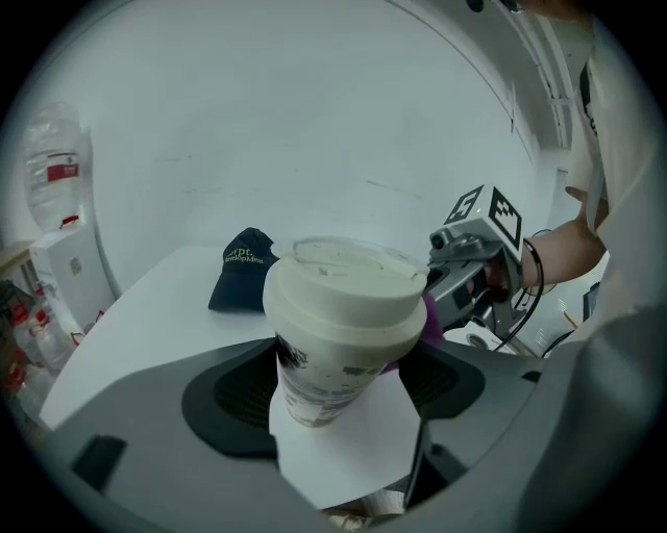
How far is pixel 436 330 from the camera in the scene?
0.318 feet

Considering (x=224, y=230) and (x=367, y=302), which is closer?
(x=367, y=302)

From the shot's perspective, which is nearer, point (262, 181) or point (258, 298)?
point (258, 298)

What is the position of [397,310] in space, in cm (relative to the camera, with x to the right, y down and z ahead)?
(3.7, 2.8, 8.8)

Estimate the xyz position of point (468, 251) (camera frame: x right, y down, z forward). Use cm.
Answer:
(12.8, -1.2, 12.5)

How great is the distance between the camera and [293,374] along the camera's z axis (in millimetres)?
107

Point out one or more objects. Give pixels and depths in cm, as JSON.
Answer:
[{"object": "cream lid", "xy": [344, 311], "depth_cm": 8.2}]

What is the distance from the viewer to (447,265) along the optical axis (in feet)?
0.46

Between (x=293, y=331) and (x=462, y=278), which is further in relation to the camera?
(x=462, y=278)

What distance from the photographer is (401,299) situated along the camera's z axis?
8.6 centimetres

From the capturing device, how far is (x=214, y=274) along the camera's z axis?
34.7 cm

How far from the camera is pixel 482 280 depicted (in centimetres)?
11.0

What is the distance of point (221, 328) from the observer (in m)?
0.22

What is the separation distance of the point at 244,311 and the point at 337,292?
26.0 cm

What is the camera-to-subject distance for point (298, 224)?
0.57 metres

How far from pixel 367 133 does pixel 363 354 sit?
2.240ft

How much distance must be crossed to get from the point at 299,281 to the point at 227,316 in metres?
0.24
